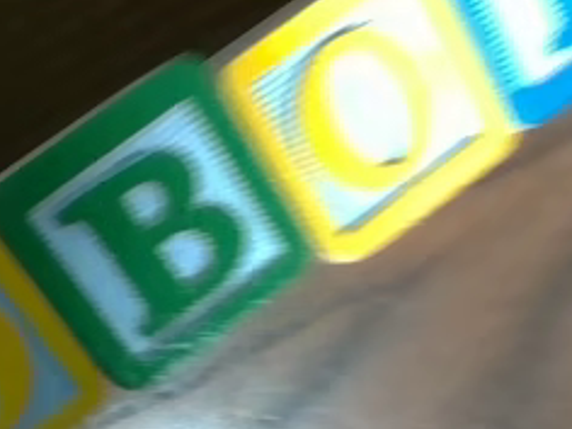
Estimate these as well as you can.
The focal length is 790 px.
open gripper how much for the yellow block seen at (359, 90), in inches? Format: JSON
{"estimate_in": 1.2}
